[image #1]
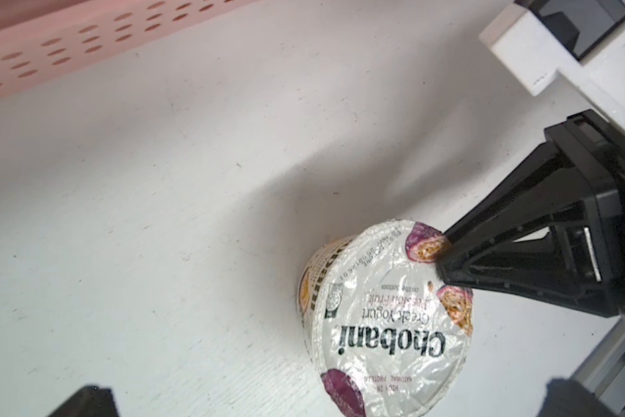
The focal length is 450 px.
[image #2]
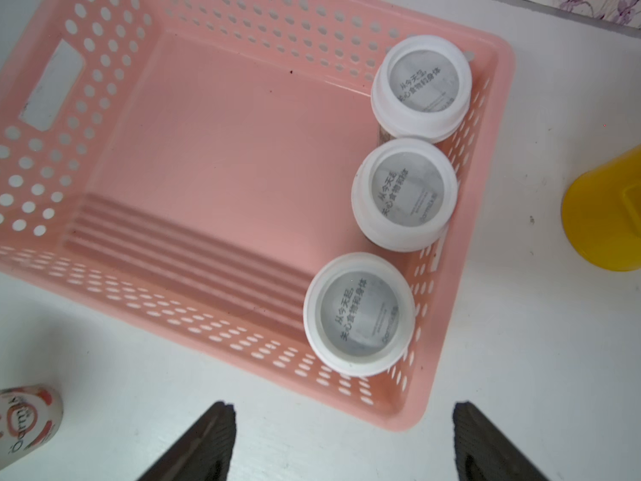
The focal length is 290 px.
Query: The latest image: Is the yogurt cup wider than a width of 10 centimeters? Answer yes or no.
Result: No.
